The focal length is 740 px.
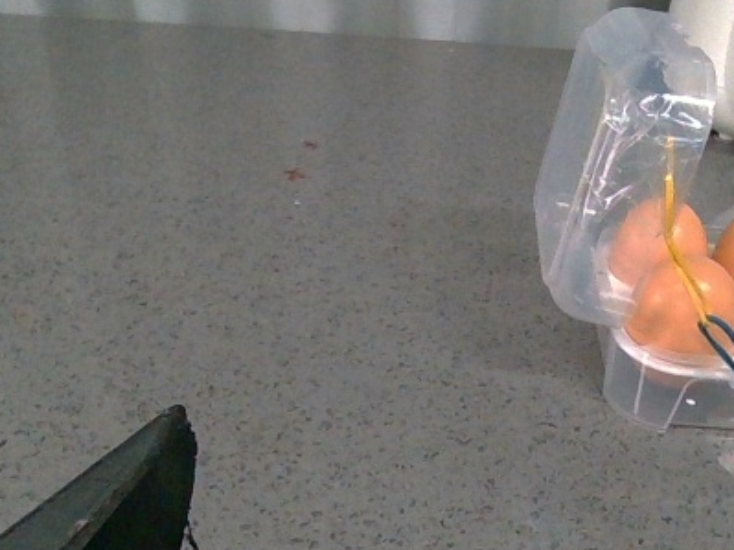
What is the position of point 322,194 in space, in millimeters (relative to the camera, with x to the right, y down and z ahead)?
(-26, -48, 443)

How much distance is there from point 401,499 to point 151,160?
1.046 ft

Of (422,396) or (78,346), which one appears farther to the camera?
(78,346)

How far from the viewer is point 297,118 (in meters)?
0.551

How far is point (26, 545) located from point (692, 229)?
10.45 inches

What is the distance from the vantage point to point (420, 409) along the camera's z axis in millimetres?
281

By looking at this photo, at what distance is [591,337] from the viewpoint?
31.7cm

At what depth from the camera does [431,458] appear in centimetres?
25.9

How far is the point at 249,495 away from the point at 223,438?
0.029 metres

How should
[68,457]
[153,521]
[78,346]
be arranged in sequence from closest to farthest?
[153,521], [68,457], [78,346]

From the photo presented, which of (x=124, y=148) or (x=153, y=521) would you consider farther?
(x=124, y=148)

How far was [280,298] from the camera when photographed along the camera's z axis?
0.346 metres

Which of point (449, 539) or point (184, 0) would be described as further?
point (184, 0)

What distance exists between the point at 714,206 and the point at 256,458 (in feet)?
1.073

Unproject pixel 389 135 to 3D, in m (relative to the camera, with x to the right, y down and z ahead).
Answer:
(0.016, -0.099, 0.524)

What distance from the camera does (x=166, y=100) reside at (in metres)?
0.583

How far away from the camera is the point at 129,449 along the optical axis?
0.294ft

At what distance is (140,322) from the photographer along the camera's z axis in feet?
1.085

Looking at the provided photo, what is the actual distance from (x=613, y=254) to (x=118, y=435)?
0.616ft

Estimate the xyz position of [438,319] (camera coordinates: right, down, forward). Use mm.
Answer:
(33, 20, 332)

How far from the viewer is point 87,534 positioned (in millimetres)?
76

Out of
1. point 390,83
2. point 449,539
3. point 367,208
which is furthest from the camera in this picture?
point 390,83

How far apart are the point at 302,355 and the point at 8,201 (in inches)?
8.98
